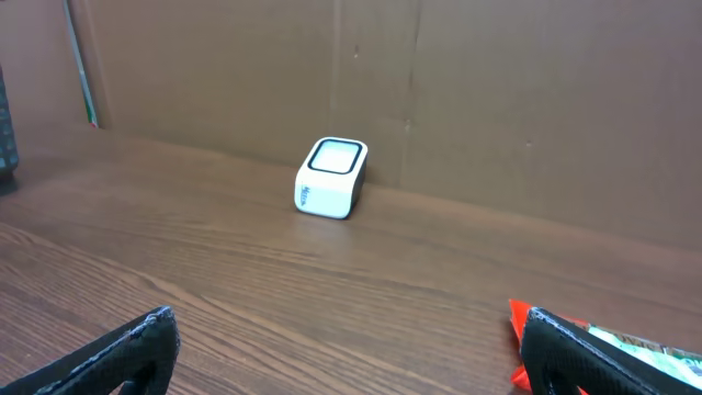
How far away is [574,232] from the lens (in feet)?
1.78

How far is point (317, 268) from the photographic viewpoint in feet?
1.40

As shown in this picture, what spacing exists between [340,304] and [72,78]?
1024 millimetres

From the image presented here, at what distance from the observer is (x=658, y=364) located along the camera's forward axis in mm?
270

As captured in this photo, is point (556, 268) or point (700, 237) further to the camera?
point (700, 237)

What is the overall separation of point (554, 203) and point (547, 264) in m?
0.15

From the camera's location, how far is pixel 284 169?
0.71m

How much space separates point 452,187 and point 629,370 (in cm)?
57.7

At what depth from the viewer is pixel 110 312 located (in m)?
0.34

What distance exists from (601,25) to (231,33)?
1.991 ft

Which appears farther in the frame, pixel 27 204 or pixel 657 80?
pixel 27 204

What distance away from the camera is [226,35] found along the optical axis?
69.1 centimetres

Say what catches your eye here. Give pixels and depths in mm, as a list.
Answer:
- brown cardboard wall [495,99]: 544 mm

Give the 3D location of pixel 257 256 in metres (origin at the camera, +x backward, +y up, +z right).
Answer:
(-0.441, -0.074, -0.112)

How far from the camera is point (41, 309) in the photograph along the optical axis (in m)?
0.34

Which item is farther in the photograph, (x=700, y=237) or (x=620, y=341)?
(x=700, y=237)

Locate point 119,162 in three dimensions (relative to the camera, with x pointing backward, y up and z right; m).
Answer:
(-0.700, 0.066, -0.454)

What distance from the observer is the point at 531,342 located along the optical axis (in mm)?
90
